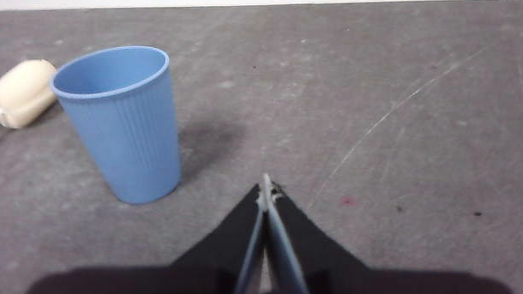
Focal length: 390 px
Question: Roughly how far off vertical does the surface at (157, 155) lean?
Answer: 8°

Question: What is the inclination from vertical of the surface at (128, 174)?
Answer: 7°

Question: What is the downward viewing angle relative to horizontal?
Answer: 37°

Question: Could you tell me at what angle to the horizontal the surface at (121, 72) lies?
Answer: 77°

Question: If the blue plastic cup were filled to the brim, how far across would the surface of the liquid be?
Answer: 7.8 centimeters

